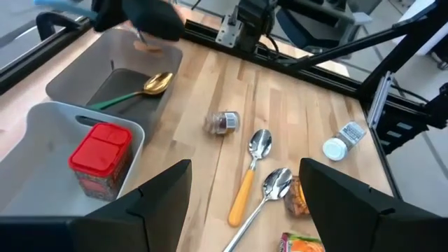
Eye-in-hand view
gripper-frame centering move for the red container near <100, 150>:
Left 15 cm, down 5 cm.
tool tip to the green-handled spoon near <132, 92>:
38 cm.
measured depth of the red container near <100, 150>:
25 cm.
